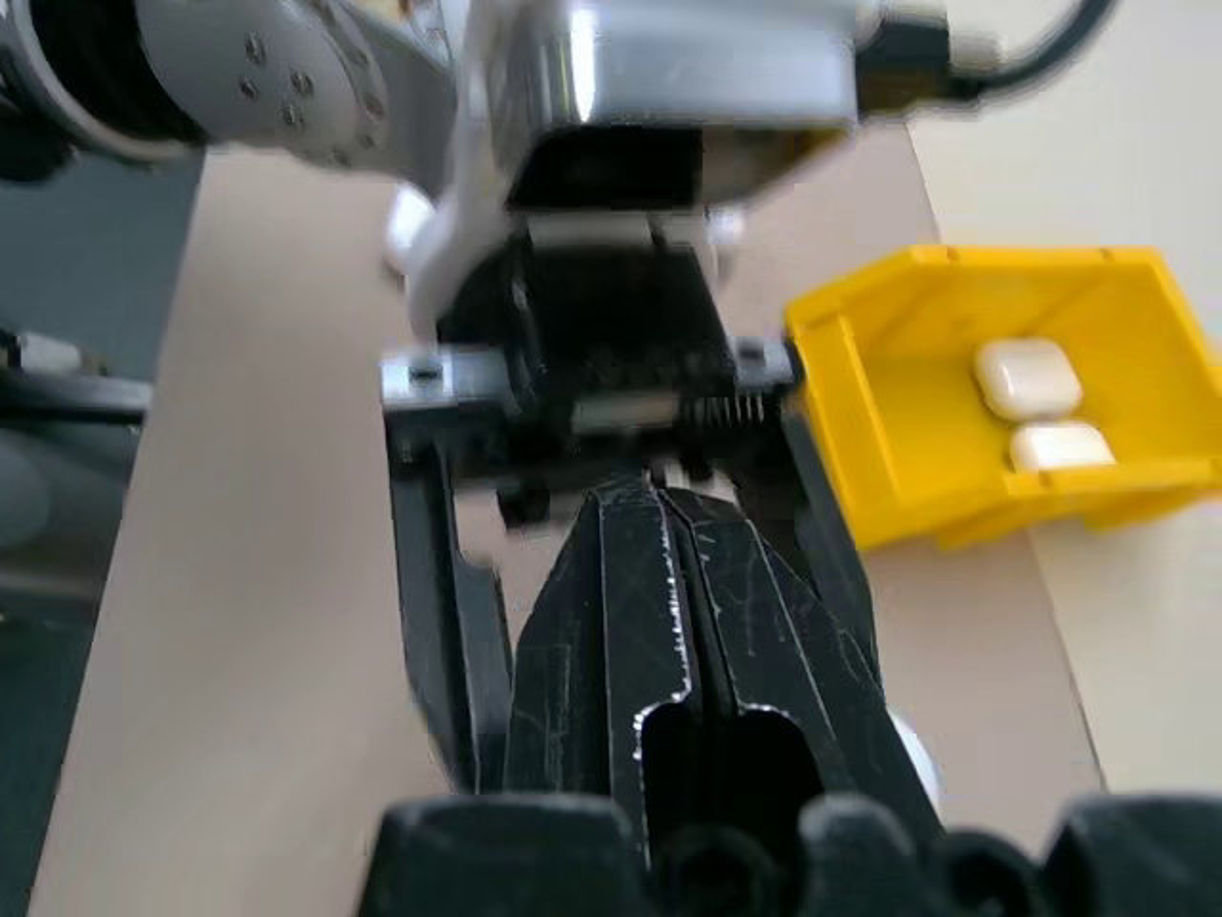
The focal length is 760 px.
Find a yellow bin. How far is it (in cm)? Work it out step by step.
Position in the image: (1148, 373)
Edge pixels: (990, 249), (1027, 523)
Apparent size = √((1027 − 990)² + (523 − 249)²) = 276 px
True size ≈ 12.0 cm
Distance from the camera = focal length × true size / apparent size = 760 × 12.0 / 276 = 33.0 cm
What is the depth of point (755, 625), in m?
0.066
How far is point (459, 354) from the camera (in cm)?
12.6
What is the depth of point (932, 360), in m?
0.391
